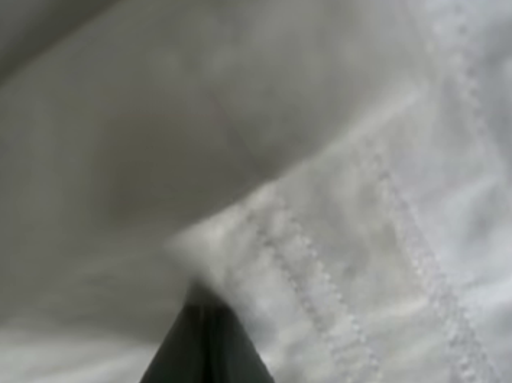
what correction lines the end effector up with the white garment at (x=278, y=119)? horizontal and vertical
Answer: Right: 0.012 meters; up: 0.046 meters
